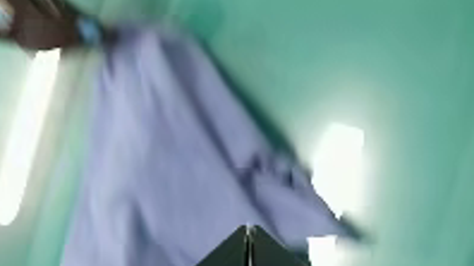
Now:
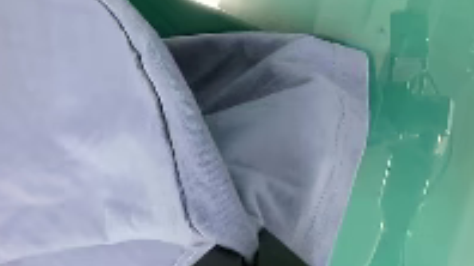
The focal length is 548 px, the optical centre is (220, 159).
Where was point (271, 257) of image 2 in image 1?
on the gripper
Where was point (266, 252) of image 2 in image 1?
on the gripper
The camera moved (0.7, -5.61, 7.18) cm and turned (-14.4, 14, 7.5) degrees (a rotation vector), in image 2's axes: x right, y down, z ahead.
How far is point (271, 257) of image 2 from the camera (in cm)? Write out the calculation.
In image 1: it moves with the camera, so can't triangulate
Depth ≈ 14.3 cm
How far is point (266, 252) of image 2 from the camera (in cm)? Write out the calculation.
In image 1: it moves with the camera, so can't triangulate
Depth ≈ 14.6 cm
